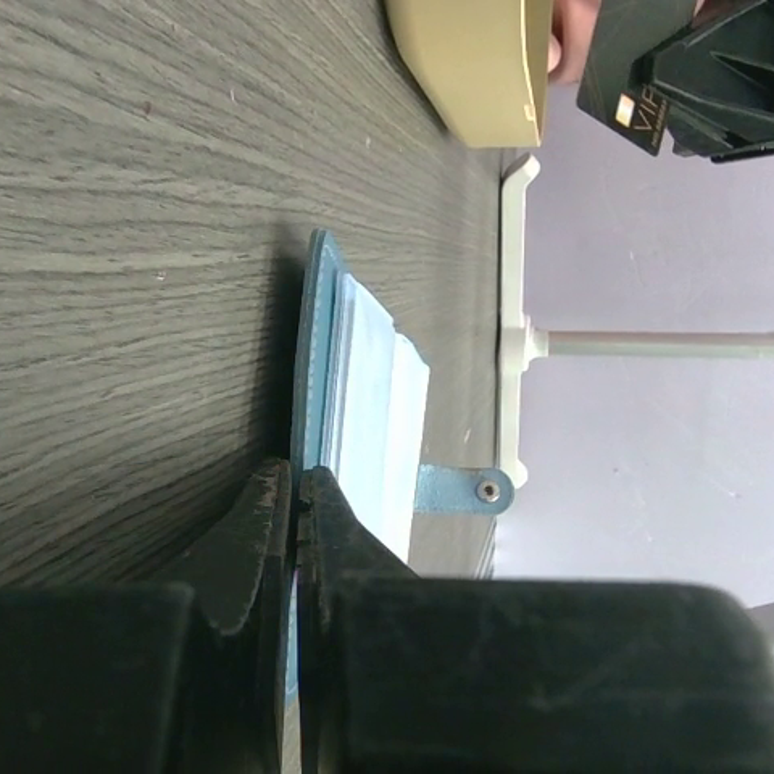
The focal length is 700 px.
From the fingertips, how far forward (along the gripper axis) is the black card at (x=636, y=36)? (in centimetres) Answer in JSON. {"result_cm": 22.2}
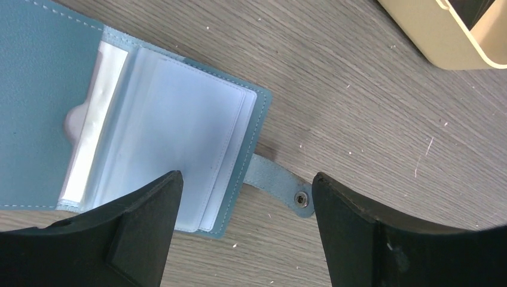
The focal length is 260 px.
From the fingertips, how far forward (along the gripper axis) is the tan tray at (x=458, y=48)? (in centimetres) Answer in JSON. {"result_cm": 7.4}
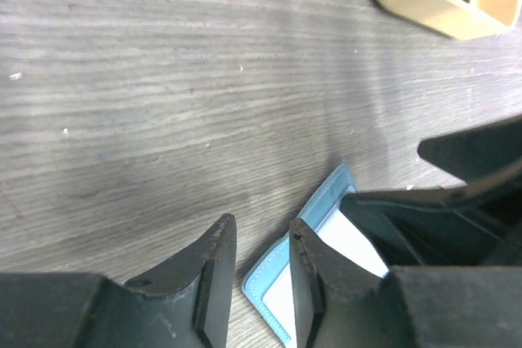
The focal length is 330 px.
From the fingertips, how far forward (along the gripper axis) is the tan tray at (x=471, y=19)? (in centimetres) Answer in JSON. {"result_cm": 17.1}
